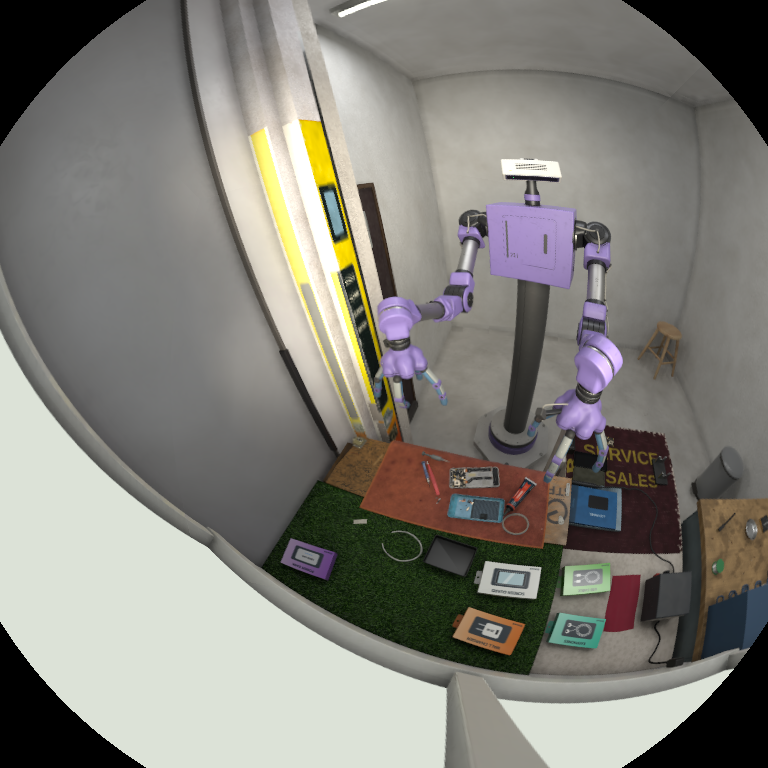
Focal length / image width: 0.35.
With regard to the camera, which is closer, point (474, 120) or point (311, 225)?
point (311, 225)

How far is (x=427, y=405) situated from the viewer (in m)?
2.08

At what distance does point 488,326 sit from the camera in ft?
8.88

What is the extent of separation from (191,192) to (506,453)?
1.85 m

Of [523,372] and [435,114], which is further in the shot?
[435,114]

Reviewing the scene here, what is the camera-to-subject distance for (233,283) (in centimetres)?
50.4

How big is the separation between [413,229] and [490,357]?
1330 mm

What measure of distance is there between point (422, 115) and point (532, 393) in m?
2.41

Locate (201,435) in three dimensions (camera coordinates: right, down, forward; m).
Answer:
(-0.389, 0.110, 0.483)

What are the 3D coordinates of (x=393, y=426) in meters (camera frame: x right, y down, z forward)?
(0.039, 0.175, 1.109)

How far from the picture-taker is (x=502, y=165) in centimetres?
68.2

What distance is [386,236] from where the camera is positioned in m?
1.35

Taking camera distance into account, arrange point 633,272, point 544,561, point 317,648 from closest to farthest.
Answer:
point 317,648, point 544,561, point 633,272

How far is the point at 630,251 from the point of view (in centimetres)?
148.1

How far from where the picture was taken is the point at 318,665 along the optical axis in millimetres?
155

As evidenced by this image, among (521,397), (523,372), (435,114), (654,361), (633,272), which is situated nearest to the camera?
(523,372)

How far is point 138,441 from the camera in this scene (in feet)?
1.15

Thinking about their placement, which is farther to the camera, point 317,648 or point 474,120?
point 474,120

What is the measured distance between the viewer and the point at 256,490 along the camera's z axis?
2.080ft

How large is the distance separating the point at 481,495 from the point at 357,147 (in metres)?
1.55

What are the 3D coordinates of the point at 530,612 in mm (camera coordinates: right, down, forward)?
(355, 554, 425)

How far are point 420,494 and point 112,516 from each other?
74.5 cm

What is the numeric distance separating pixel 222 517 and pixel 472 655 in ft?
2.27
